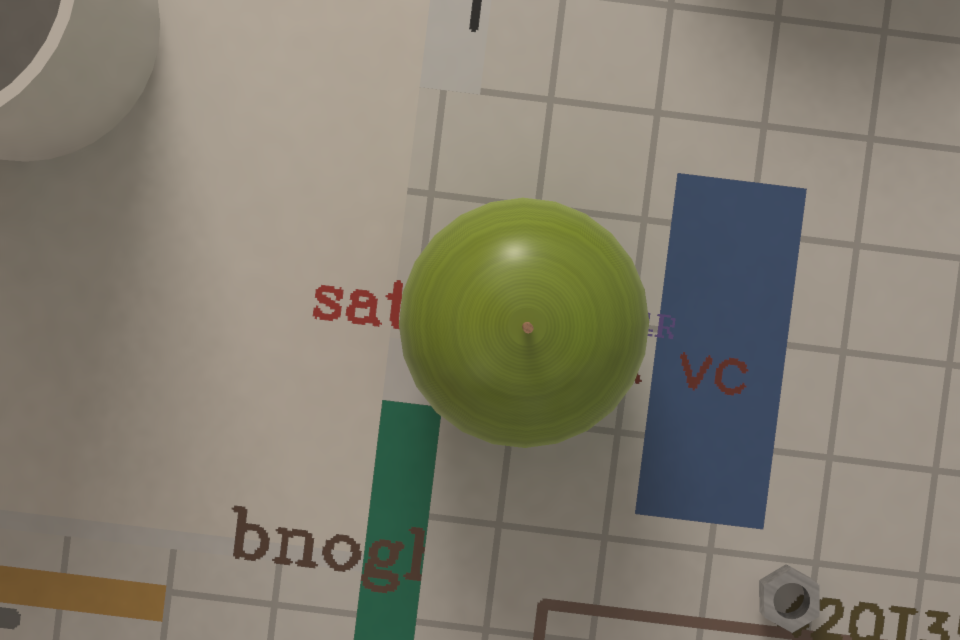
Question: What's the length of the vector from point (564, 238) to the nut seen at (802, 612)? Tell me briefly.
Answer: Roughly 138mm in a straight line.

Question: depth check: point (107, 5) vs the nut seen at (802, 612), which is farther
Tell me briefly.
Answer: The nut seen at (802, 612), by depth.

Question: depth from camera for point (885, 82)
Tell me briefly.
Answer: 469mm, roughly.

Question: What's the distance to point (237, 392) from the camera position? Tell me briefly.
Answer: The depth is 472mm.

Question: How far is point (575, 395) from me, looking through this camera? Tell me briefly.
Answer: Close to 415mm.

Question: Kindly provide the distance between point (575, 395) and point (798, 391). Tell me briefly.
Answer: About 89mm apart.

